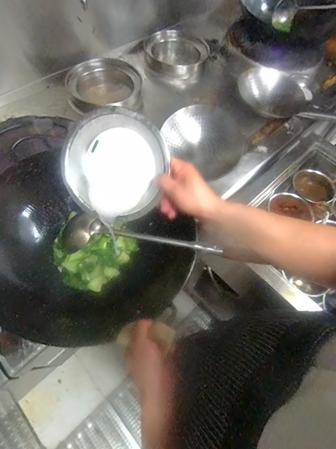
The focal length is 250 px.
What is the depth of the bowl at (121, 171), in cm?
46.6
